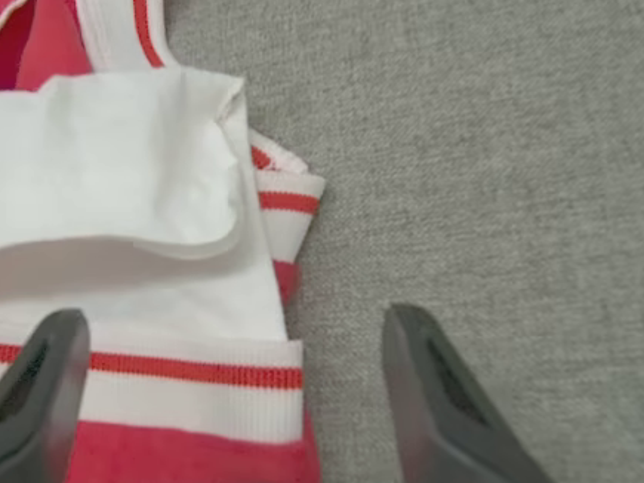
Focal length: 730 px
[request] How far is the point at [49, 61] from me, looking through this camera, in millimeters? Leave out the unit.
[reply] 172
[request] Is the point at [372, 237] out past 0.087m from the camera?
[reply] Yes.
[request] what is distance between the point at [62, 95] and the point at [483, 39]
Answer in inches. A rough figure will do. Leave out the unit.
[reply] 3
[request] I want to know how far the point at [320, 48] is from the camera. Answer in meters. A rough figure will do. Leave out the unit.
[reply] 0.17
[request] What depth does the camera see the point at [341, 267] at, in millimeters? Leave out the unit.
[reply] 143
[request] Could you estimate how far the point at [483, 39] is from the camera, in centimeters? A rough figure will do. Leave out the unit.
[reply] 16
